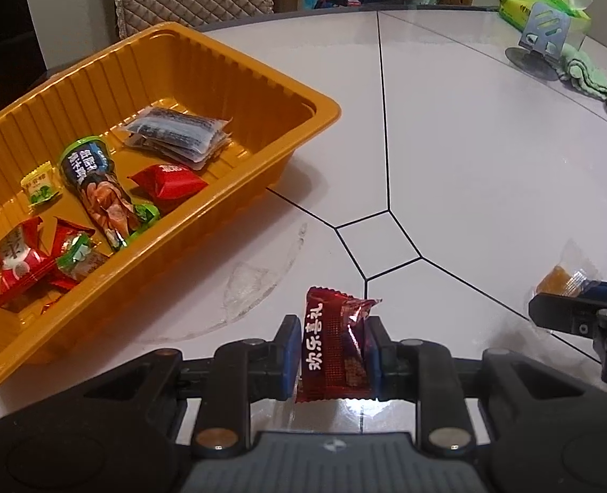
Which one is more in the foreground, the orange tray at pixel 259,66 or point 96,318? Answer in a sentence.
Point 96,318 sits closer.

Which one is more in the foreground, the dark red candy packet at pixel 336,344 or point 303,165? Answer in a sentence.
The dark red candy packet at pixel 336,344 sits closer.

Which one is more in the foreground, point 555,297 or point 184,285? Answer in a sentence.
Point 555,297 sits closer.

Which one is more in the foreground, point 528,268 or point 55,56? Answer in a sentence.
Point 528,268 sits closer.

Checking: how far is the dark red candy packet at pixel 336,344 from the orange tray at pixel 259,66 (centimetres)? Tell me briefly.
~21.5 cm

